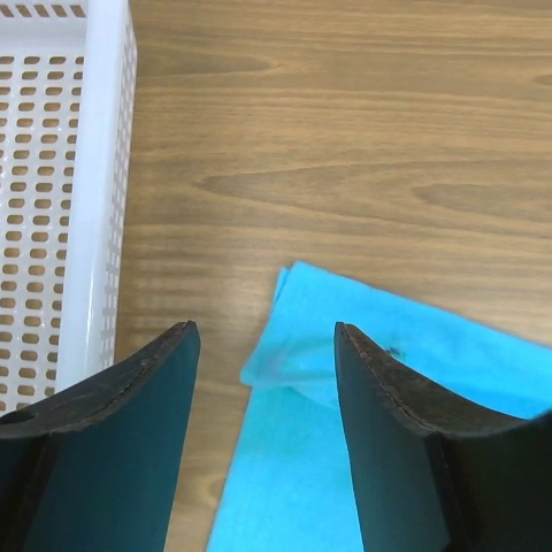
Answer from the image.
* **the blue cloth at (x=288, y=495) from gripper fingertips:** 131mm
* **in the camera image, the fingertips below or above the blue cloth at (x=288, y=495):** above
